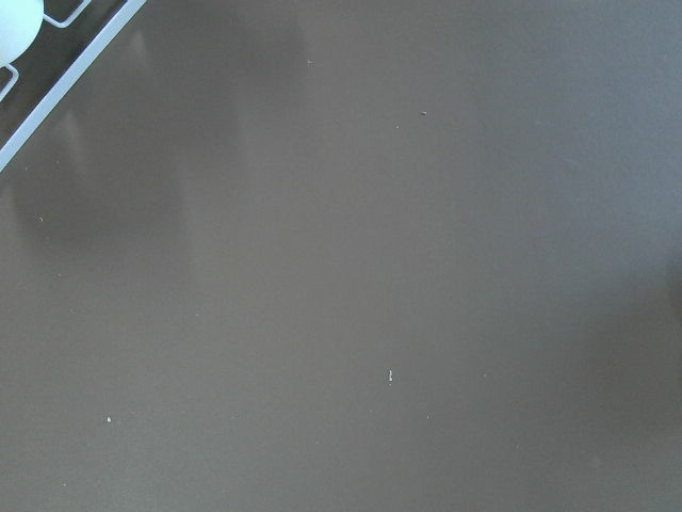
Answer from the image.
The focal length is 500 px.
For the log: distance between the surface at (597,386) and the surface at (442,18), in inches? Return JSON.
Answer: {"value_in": 11.5}
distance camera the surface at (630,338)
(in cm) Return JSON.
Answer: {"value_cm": 36.7}
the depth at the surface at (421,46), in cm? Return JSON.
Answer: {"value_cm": 35.8}
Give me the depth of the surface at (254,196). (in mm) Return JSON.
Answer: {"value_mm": 359}
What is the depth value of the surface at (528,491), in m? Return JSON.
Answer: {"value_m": 0.370}
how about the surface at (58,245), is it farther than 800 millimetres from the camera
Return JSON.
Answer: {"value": false}
